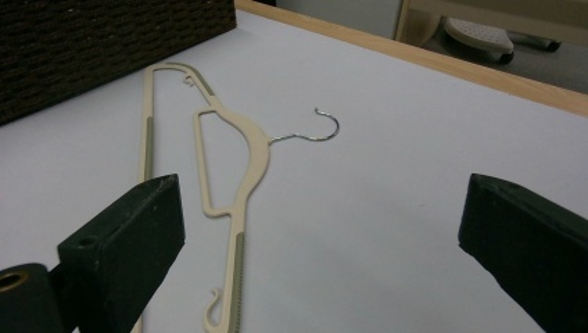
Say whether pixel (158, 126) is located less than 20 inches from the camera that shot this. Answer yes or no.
Yes.
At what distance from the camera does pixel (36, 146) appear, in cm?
31.4
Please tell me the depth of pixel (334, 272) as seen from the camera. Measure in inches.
8.4
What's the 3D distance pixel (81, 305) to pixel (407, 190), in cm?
24.6
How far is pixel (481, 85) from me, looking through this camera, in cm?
40.8
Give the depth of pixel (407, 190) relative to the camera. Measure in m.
0.262
